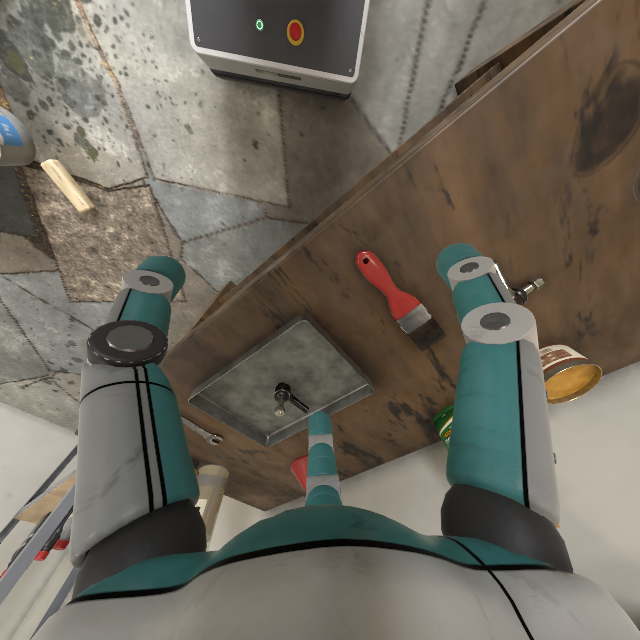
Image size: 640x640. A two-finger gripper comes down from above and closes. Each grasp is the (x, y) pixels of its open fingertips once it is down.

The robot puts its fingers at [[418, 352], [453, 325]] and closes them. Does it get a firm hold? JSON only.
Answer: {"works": false, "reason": "off_balance"}

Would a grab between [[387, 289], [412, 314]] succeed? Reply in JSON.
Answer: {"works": false, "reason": "too_narrow"}

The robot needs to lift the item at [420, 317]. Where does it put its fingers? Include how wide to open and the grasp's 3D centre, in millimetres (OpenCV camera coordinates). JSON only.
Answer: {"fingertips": [[383, 314], [418, 289]], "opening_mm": 67, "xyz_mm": [132, -29, 371]}

